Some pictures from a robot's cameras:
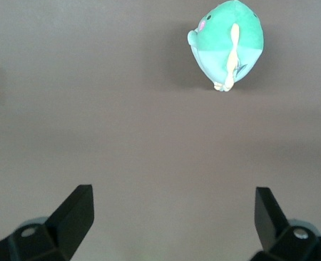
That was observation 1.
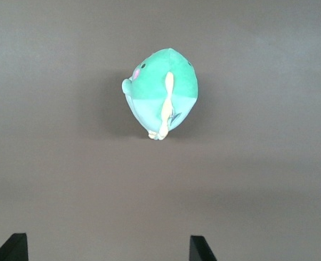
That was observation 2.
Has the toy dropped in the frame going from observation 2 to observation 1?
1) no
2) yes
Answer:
1
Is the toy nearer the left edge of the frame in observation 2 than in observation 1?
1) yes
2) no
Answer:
1
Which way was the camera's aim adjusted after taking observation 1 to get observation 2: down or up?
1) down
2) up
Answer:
2
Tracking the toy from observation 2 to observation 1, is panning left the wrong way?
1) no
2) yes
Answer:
2
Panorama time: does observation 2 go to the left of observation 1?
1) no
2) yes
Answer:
1
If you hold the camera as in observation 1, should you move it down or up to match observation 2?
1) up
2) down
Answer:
1
